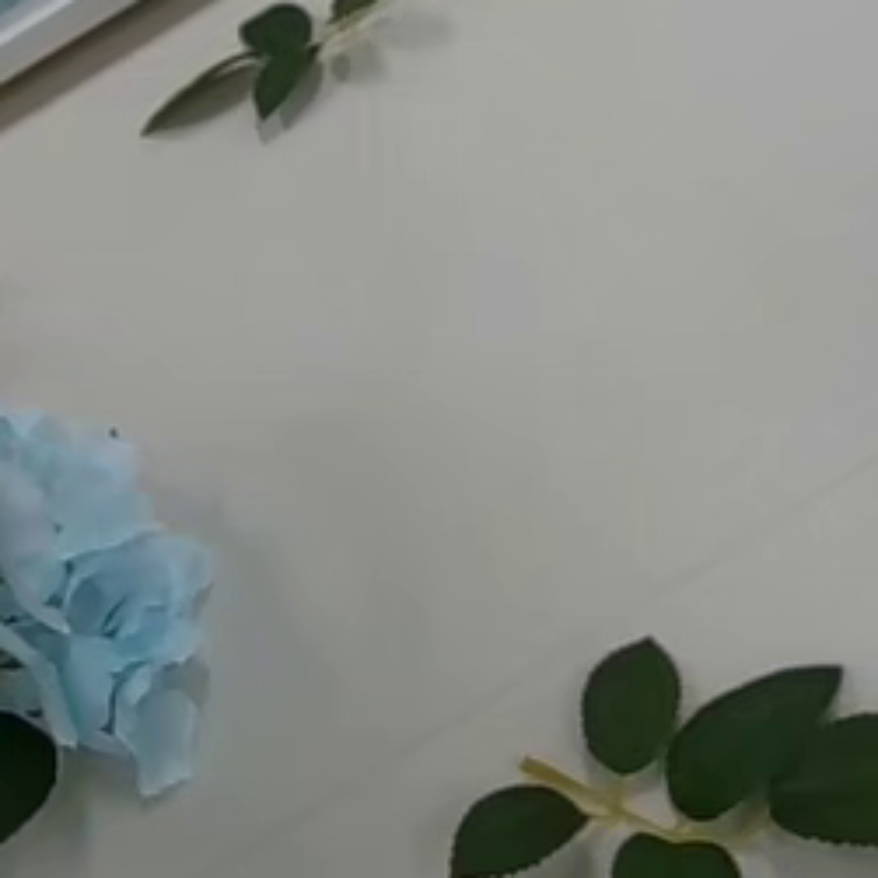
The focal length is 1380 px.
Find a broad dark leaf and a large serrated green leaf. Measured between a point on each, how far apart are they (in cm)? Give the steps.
Broad dark leaf: pixel (862, 781), depth: about 35.0 cm
Large serrated green leaf: pixel (732, 750), depth: about 37.4 cm
Offset in the image plane: about 2.6 cm
Depth offset = 37.4 - 35.0 = 2.4 cm
Distance = sqrt(offset in the image plane^2 + depth offset^2) = sqrt(2.6^2 + 2.4^2) = 3.5 cm
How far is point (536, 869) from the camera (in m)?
0.384
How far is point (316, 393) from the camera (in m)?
0.546
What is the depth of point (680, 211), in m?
0.528
